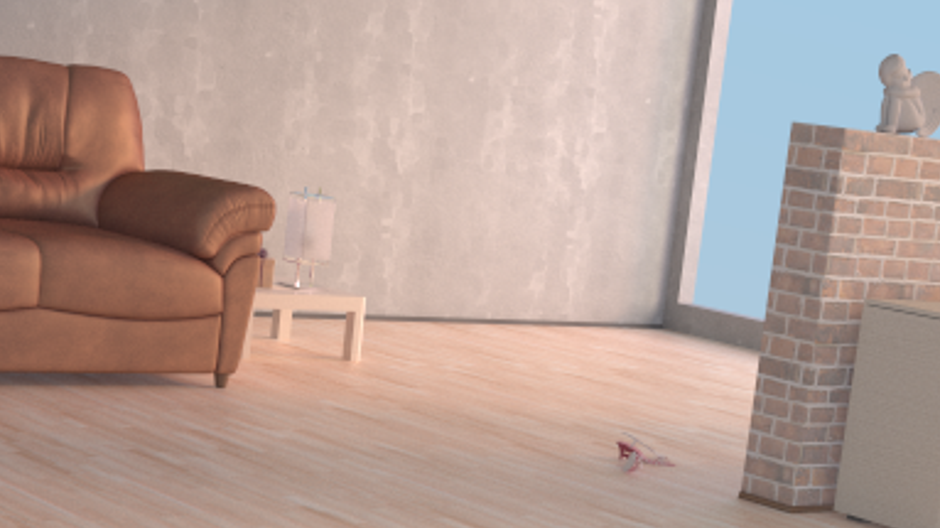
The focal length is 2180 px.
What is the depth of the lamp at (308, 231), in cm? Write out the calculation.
Endpoints: (307, 191), (300, 271)
Real size ≈ 30.1 cm
Size in the image = √((307 - 300)² + (271 - 191)²) = 80 px
Depth = focal length · real size / size in the image = 2180 · 30.1 / 80 = 820.2 cm
